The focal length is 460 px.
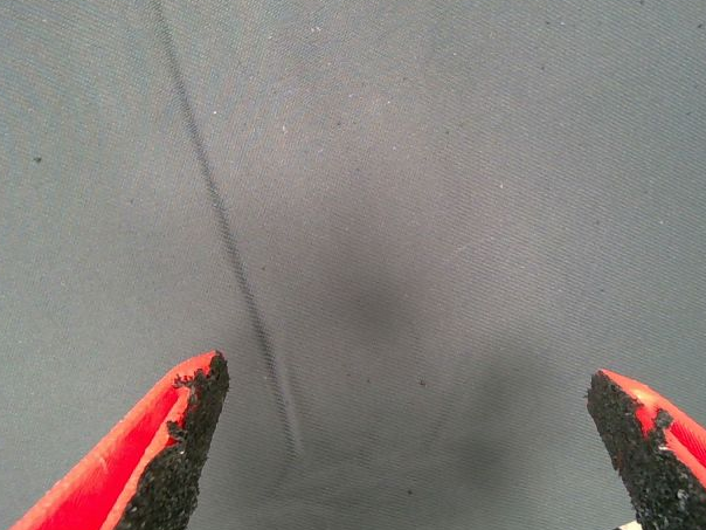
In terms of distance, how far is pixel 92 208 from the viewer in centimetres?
13.4

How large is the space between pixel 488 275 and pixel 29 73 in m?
0.148

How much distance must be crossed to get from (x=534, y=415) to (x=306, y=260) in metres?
0.097

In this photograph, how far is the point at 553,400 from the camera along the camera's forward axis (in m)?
0.158

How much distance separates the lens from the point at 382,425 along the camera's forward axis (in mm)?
152

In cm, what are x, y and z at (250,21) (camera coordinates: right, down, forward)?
(-3.0, -7.1, 13.3)

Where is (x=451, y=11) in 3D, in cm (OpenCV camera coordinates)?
(3.1, -7.8, 13.9)

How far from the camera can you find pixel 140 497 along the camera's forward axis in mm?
66

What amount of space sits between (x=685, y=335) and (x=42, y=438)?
0.219m

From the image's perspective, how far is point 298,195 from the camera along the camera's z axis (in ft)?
0.460

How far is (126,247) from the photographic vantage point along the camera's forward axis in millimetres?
136

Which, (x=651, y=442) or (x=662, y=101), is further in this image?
(x=662, y=101)

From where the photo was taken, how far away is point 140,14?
0.424 ft

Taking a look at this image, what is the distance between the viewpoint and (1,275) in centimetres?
13.4

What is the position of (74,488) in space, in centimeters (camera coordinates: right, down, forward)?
(-3.9, 3.1, 6.4)

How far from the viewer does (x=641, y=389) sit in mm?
86

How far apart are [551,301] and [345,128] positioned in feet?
0.296

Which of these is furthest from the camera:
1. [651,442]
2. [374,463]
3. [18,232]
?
[374,463]

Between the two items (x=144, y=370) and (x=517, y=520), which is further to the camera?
(x=517, y=520)

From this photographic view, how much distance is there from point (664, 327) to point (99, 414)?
0.193 meters

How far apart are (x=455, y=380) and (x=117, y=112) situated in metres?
0.133

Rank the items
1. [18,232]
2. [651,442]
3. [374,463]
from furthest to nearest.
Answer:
1. [374,463]
2. [18,232]
3. [651,442]

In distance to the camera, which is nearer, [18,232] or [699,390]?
[18,232]
